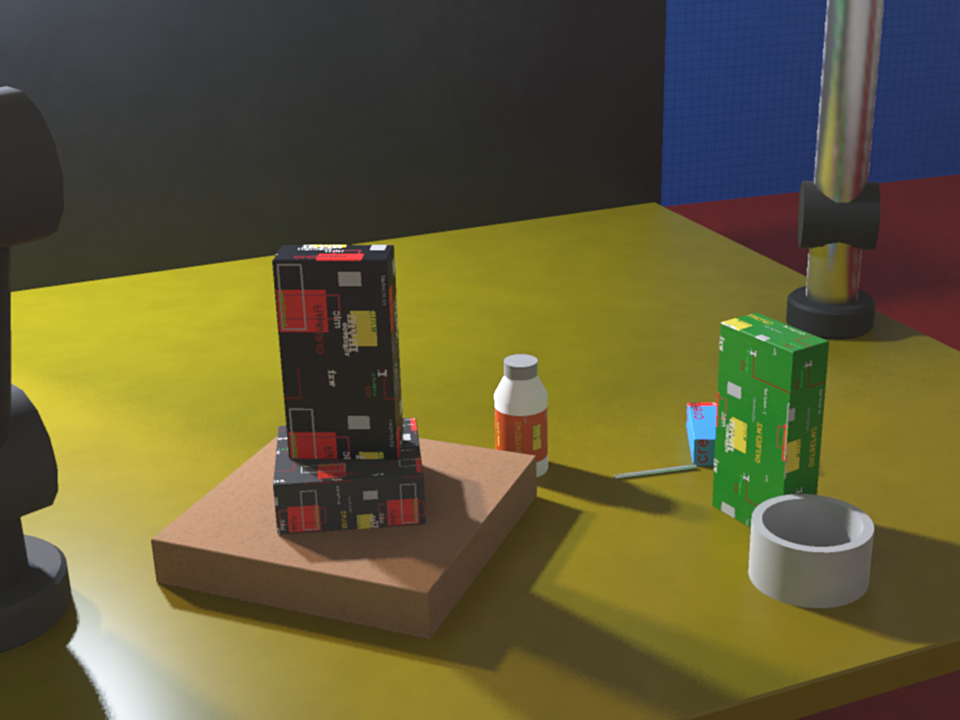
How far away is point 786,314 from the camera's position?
5.100 feet

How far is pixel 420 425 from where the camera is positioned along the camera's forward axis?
1325mm

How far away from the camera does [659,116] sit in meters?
2.008

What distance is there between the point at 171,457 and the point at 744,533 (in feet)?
1.763

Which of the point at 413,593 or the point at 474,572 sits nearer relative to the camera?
the point at 413,593

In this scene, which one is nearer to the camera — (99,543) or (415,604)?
(415,604)

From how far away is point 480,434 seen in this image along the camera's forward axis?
1.303 metres

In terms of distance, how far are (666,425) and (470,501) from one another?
0.295 m

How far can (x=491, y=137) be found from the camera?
6.285ft

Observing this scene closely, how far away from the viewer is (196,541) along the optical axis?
1.042 metres

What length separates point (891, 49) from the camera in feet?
13.994

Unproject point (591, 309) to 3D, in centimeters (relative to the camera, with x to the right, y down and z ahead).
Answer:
(13.5, -6.1, 162.2)

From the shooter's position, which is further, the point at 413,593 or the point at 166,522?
the point at 166,522

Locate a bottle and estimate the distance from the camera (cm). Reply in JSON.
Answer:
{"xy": [522, 410], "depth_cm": 118.7}

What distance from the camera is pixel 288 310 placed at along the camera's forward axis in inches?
40.33

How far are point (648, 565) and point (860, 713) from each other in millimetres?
929

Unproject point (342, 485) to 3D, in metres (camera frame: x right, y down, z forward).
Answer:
(-0.106, 0.097, 1.038)

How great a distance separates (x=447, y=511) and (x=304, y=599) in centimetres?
13.8
